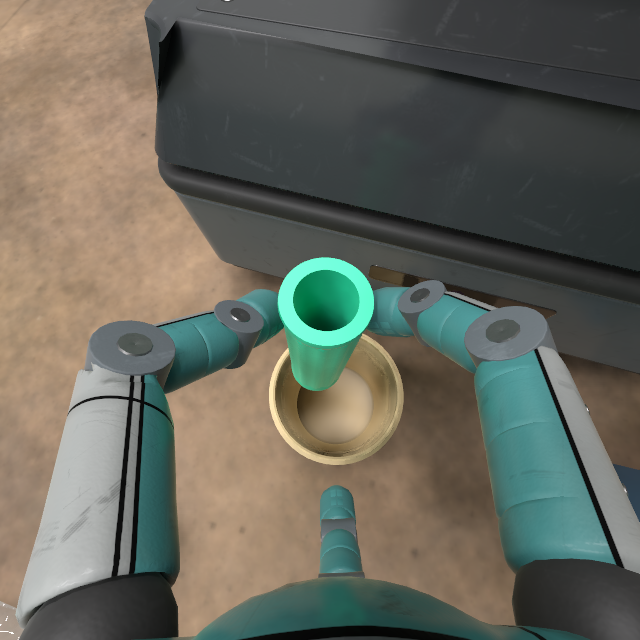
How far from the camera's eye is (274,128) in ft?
0.61

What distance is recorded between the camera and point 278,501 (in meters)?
0.32

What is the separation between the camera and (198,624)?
293 millimetres

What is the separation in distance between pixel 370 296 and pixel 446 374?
10.84 inches

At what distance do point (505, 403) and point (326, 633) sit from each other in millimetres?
53

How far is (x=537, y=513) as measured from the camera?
0.05 metres

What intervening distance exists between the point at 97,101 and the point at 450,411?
67.2 cm

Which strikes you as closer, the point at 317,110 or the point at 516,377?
the point at 516,377

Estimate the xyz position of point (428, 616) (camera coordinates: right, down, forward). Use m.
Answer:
(0.009, 0.024, 0.027)

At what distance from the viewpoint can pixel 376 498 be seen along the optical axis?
1.049ft

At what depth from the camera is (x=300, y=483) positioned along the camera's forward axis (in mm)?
327

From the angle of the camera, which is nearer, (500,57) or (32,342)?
(500,57)

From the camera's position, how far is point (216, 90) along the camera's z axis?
0.602ft

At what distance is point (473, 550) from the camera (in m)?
0.30

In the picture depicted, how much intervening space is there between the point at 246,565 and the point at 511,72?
0.41 metres

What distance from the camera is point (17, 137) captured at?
1.616ft

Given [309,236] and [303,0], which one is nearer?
[303,0]

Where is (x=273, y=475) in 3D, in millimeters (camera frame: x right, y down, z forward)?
(-47, 156, 330)

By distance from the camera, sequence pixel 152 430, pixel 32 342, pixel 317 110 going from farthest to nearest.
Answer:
pixel 32 342
pixel 317 110
pixel 152 430

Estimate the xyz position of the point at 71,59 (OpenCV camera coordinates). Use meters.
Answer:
(-0.413, -0.432, 0.544)

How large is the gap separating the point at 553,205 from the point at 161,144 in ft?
0.78

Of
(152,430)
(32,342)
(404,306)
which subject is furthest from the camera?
(32,342)

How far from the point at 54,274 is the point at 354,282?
46.0 centimetres
